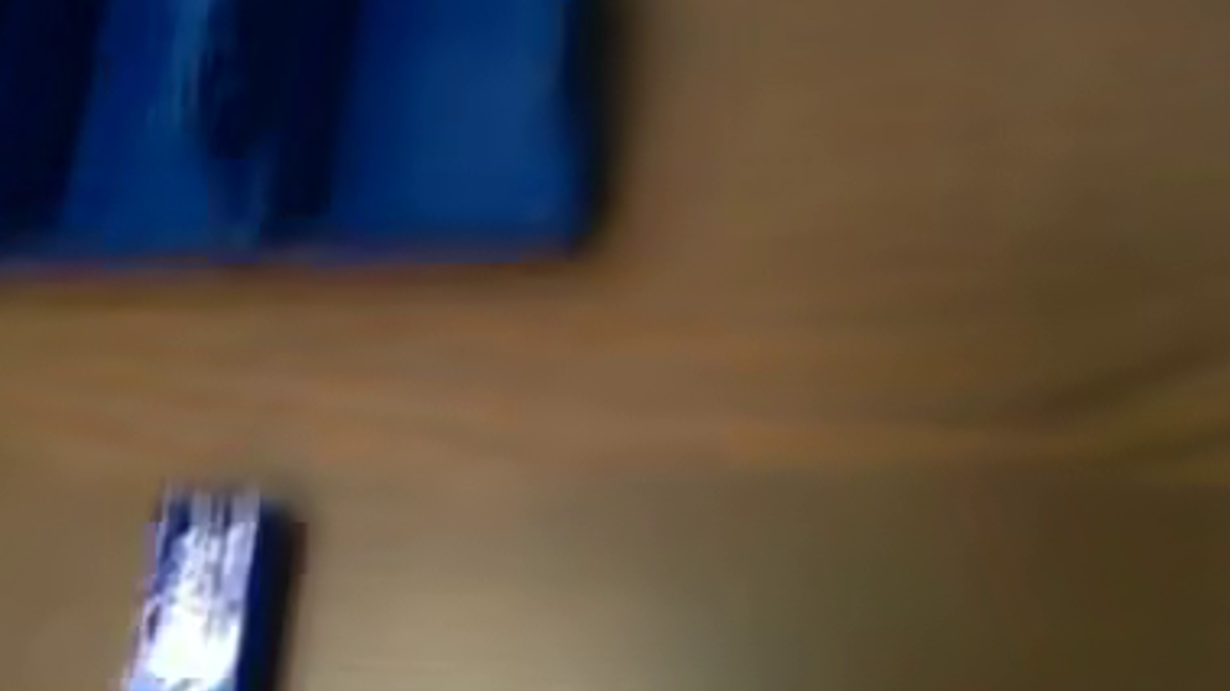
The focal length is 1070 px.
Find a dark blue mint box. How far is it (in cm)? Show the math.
Location: (206, 660)
Edge pixels: (137, 626), (279, 645)
Apparent size = √((279 − 137)² + (645 − 626)²) = 143 px
True size ≈ 3.8 cm
Distance = focal length × true size / apparent size = 1070 × 3.8 / 143 = 28.4 cm
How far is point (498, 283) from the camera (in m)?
0.323
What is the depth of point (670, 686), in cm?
28.0
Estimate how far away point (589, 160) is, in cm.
32.6
